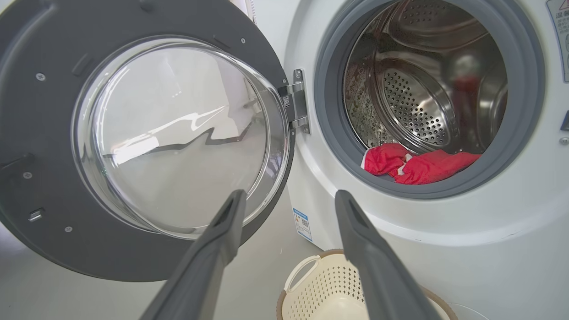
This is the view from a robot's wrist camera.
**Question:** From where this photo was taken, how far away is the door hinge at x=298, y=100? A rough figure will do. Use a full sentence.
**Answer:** The range from the camera to the door hinge at x=298, y=100 is 0.51 m.

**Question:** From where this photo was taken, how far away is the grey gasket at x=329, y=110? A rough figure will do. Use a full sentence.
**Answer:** The range from the camera to the grey gasket at x=329, y=110 is 0.49 m.

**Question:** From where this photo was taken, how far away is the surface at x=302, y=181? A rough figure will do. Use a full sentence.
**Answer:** The range from the camera to the surface at x=302, y=181 is 0.61 m.

